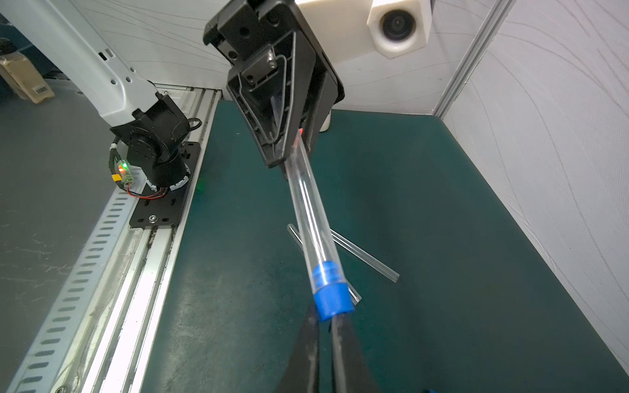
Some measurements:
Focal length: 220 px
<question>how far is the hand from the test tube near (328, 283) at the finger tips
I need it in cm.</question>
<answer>1.6</answer>
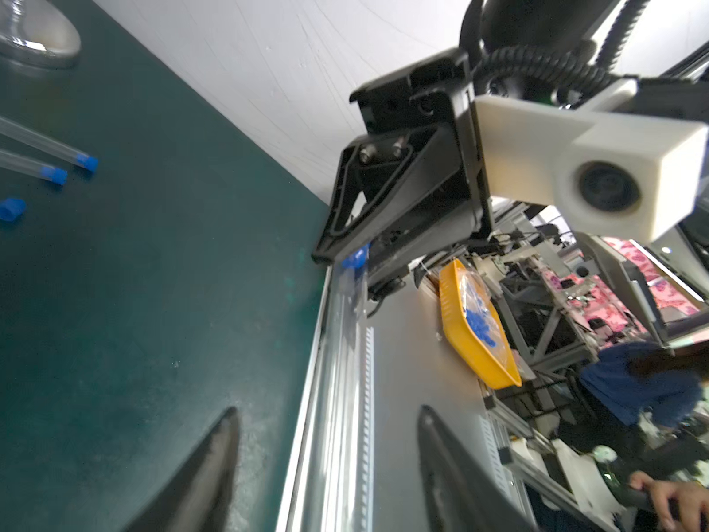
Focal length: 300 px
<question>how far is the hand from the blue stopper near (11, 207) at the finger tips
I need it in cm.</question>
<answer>36.1</answer>
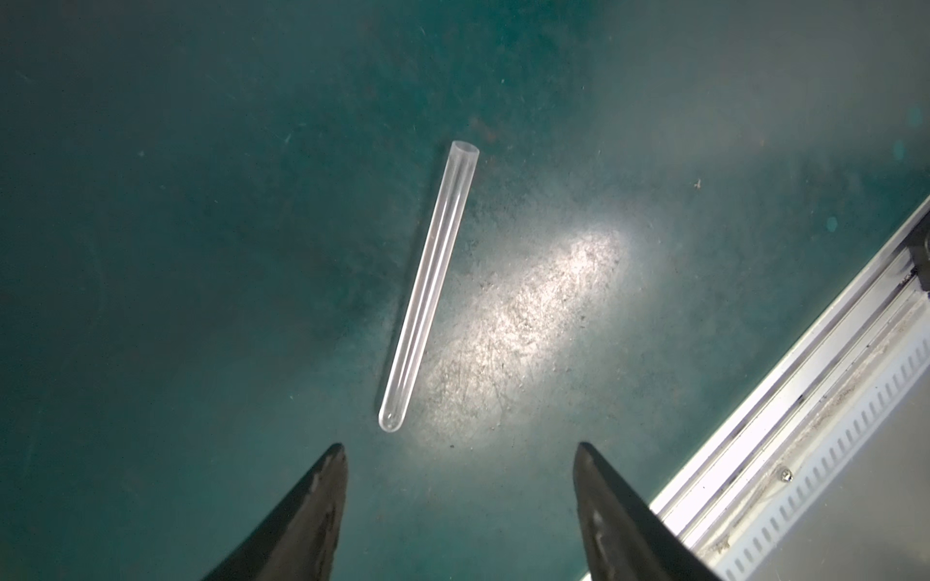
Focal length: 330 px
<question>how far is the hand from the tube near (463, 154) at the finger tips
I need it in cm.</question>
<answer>14.4</answer>
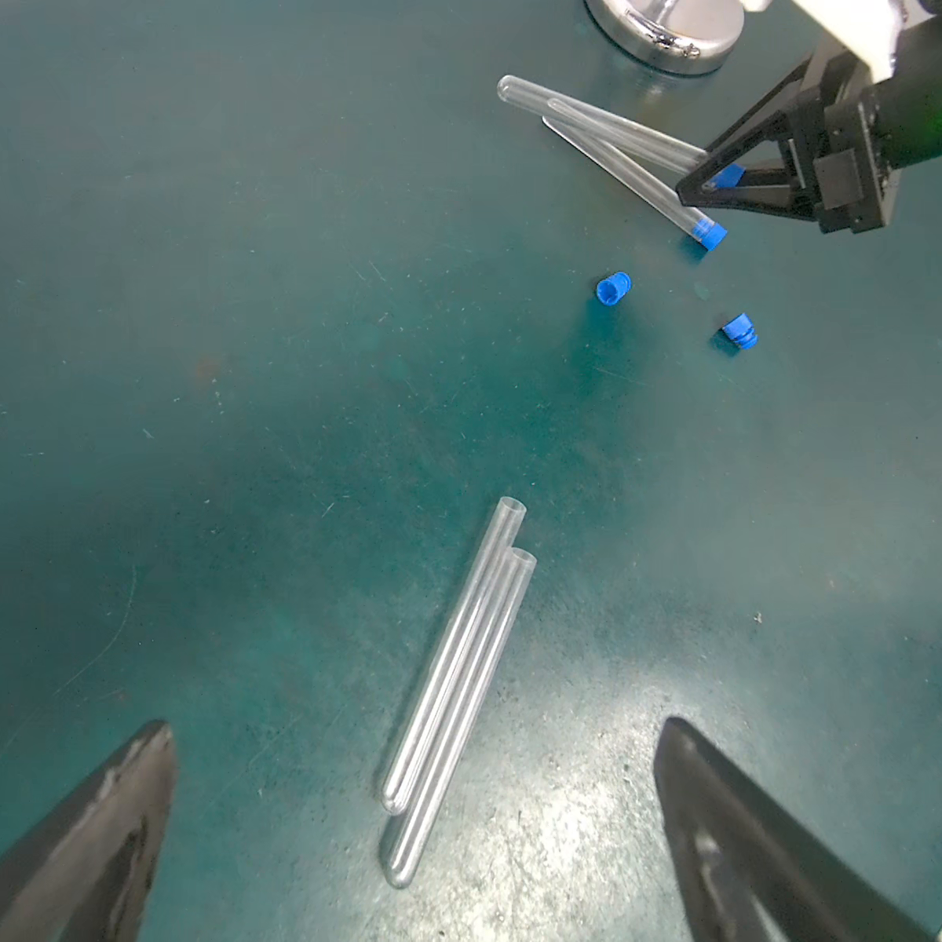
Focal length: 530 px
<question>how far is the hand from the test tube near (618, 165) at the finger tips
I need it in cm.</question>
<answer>43.7</answer>
